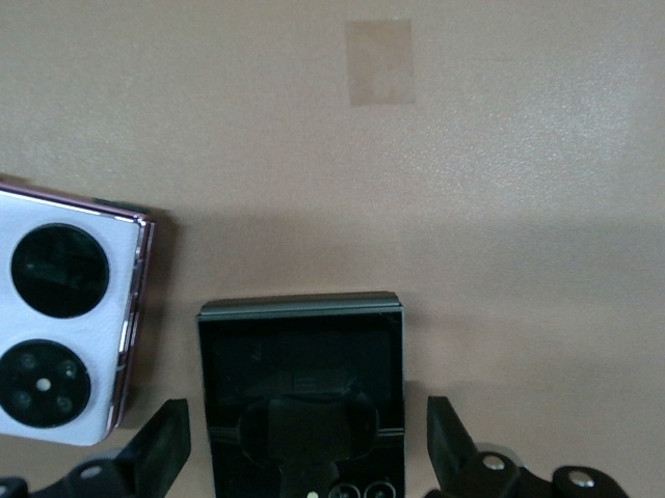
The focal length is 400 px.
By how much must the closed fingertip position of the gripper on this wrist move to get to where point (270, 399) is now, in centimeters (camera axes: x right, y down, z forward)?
(-1.3, -1.1, -2.3)

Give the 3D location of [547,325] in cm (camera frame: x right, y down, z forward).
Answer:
(8.3, 2.8, 15.7)

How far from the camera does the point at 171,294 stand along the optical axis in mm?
152

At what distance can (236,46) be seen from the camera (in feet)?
0.47

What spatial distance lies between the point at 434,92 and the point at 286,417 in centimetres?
12.8

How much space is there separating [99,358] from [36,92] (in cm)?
9.6

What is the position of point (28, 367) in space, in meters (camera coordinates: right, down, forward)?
(-0.105, 0.039, 0.136)

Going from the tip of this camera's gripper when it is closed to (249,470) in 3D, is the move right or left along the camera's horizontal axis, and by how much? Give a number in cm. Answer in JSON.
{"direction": "left", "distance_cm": 2.1}

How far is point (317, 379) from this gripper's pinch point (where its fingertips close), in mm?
30

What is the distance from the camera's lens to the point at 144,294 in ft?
0.49

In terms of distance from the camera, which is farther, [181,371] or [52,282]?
[181,371]

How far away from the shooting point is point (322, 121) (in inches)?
5.74

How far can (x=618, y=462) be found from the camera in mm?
165

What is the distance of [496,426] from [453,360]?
34 millimetres

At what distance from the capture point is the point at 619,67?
0.482ft

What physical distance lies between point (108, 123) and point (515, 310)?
0.548 feet

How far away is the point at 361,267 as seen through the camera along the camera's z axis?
5.99 inches

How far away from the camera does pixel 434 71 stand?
145mm

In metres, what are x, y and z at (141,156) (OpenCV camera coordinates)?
(-0.070, -0.035, 0.145)

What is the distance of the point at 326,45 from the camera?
14.3cm

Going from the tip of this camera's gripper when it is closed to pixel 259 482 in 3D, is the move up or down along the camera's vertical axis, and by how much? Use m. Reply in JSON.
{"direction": "down", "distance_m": 0.021}

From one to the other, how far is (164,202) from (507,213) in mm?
128

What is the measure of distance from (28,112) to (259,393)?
0.424 ft

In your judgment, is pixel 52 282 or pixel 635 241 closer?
pixel 52 282
